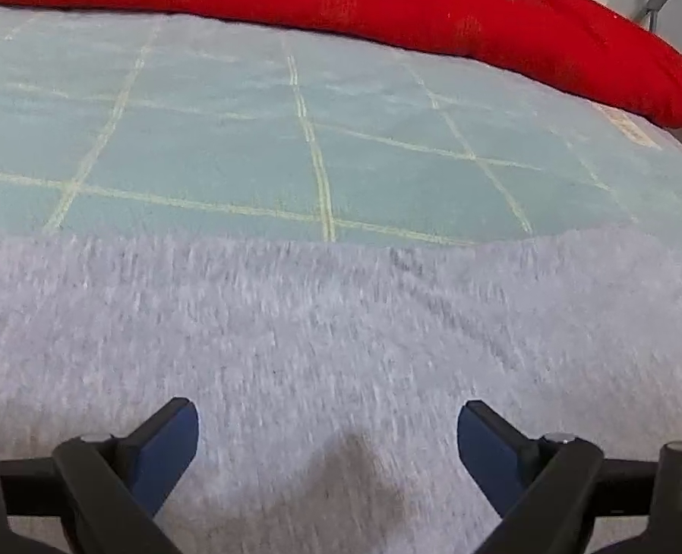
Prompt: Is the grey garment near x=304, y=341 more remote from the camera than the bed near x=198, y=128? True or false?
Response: False.

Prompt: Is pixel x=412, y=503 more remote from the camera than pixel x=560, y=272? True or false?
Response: False.

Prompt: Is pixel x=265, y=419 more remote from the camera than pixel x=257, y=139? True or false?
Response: False.

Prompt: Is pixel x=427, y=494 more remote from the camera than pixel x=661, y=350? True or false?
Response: False.

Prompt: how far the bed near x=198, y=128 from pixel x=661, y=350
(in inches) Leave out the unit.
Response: 14.4

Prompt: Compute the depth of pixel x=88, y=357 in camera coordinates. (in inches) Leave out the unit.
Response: 8.5

